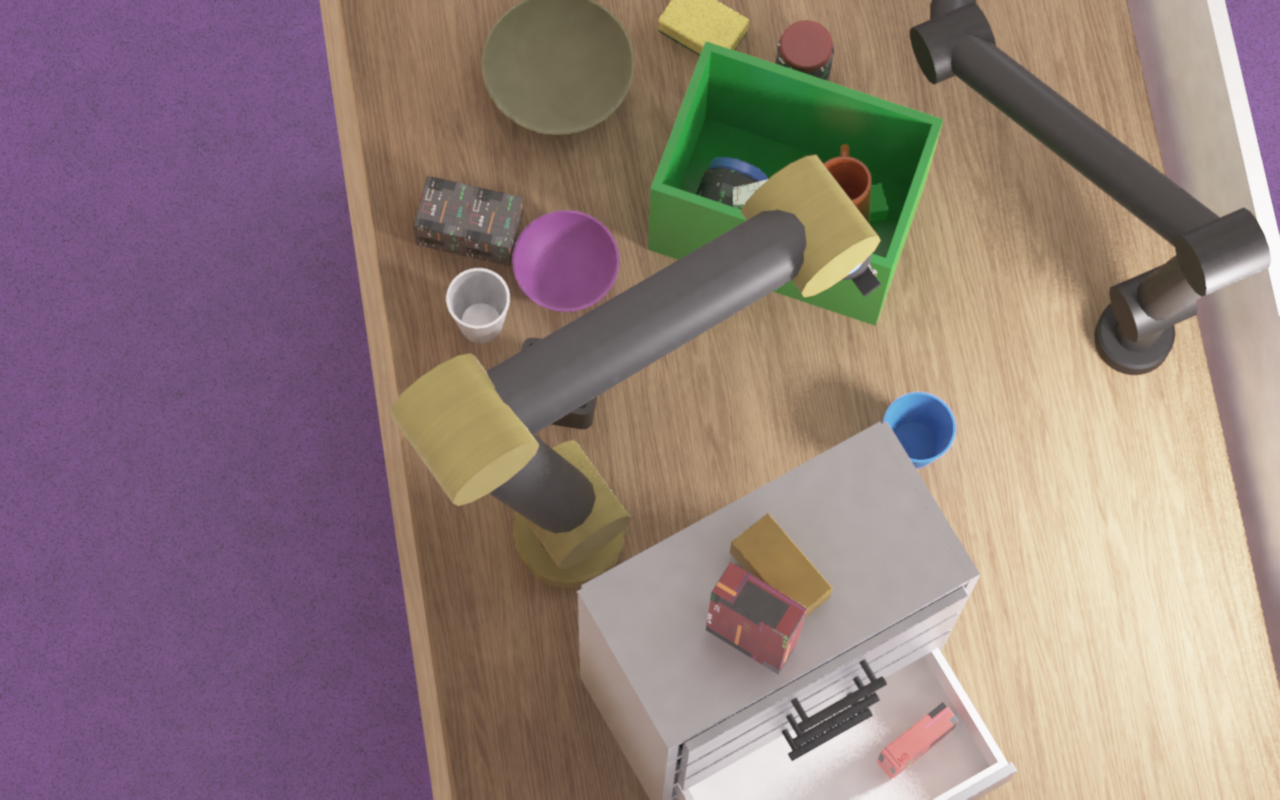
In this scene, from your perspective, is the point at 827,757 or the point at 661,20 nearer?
the point at 827,757

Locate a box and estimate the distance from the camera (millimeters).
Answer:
(755,617), 3106 millimeters

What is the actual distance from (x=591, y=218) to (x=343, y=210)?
1.074m

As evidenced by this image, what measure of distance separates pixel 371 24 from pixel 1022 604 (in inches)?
43.45

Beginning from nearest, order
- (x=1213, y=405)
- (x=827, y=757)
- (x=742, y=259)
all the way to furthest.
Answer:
(x=742, y=259)
(x=827, y=757)
(x=1213, y=405)

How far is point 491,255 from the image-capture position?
386.1cm

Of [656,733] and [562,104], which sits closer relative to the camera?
[656,733]

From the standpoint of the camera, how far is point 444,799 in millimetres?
3448

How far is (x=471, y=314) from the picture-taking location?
3864mm

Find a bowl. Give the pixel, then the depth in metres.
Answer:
(558, 65), 3.959 metres

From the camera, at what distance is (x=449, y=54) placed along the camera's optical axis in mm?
3966

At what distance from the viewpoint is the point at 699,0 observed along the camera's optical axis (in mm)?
3953

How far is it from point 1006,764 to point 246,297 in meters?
1.722

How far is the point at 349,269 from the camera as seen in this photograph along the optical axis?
4825mm

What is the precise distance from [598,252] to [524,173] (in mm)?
144

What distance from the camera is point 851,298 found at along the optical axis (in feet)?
12.483

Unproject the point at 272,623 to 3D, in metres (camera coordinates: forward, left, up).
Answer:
(4.666, 0.550, -0.335)

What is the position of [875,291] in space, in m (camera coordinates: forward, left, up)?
(3.751, -0.283, 0.131)

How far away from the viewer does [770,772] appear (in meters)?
3.605
